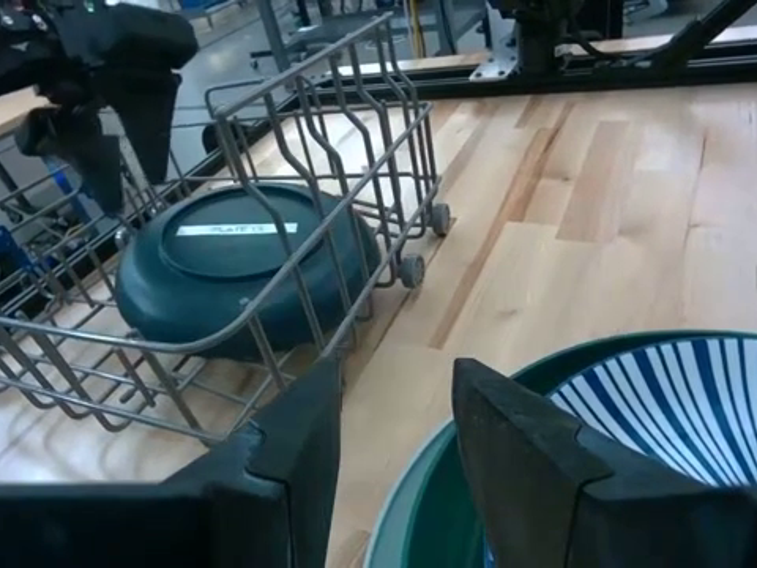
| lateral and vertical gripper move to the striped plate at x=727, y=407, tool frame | Right 16 cm and down 7 cm. |
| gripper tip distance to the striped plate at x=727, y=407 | 20 cm. |
